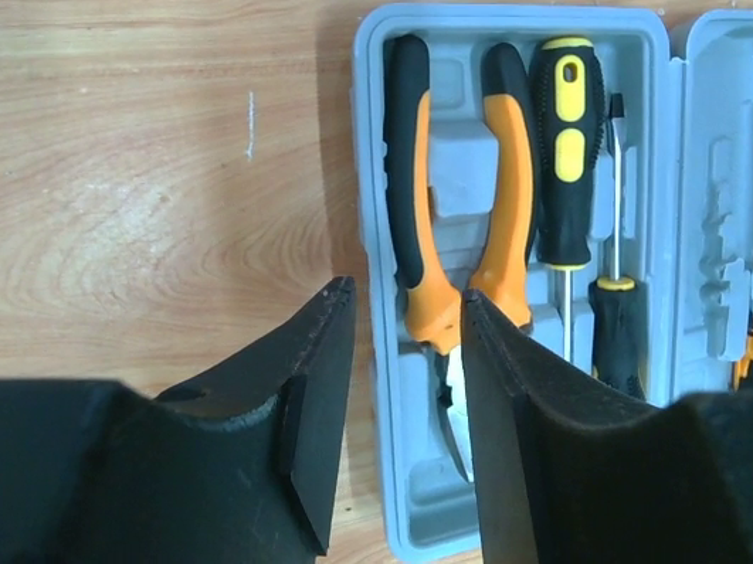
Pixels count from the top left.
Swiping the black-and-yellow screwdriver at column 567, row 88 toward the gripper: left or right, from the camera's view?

left

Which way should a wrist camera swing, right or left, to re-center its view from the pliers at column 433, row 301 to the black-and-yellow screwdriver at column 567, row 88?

right

